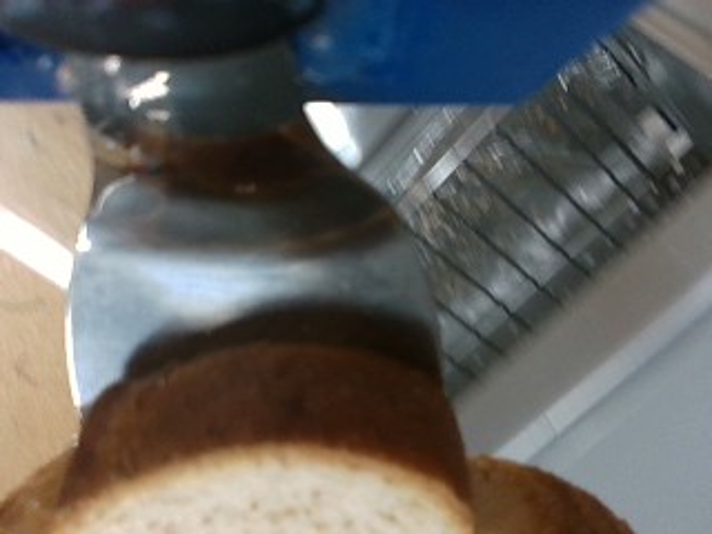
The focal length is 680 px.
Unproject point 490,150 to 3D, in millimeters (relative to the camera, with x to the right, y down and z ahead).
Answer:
(61, -56, 337)

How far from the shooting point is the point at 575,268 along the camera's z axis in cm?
36.0

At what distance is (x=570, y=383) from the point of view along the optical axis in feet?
0.627

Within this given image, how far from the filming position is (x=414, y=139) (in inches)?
12.50

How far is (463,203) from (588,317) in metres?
0.166

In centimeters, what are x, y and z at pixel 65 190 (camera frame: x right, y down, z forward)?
(-17.8, -4.4, 40.5)

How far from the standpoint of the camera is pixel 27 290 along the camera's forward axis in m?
0.437

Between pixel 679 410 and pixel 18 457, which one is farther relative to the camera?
pixel 18 457

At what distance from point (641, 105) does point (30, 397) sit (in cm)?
43.0

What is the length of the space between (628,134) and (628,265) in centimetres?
16.7

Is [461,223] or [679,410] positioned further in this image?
[461,223]

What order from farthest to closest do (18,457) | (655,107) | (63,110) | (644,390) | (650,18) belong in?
1. (18,457)
2. (63,110)
3. (655,107)
4. (650,18)
5. (644,390)

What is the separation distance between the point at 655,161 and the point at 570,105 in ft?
0.167

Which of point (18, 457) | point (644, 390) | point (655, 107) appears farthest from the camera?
point (18, 457)

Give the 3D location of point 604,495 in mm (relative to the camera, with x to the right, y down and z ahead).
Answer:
(71, 70, 206)

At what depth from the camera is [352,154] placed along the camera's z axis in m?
0.331

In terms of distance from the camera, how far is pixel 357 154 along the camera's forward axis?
0.330m

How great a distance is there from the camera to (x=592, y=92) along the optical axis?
323mm

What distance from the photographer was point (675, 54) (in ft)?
0.698

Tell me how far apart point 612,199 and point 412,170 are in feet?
0.351

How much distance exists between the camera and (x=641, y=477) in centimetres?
20.4

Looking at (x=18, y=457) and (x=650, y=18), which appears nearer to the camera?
(x=650, y=18)

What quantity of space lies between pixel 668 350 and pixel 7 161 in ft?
1.197
